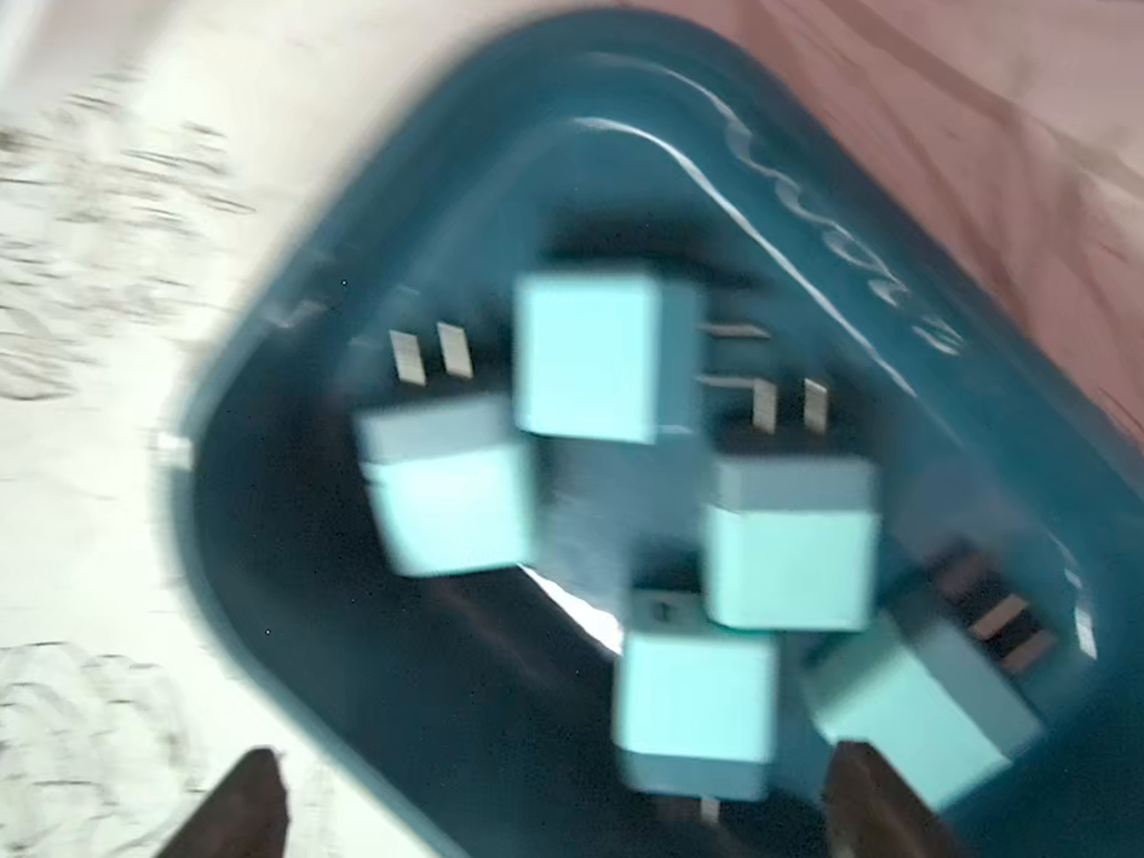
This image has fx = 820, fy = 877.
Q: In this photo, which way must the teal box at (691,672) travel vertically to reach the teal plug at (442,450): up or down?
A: Up.
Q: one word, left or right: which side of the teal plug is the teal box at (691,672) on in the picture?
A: Right.
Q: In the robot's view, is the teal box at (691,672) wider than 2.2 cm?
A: Yes.
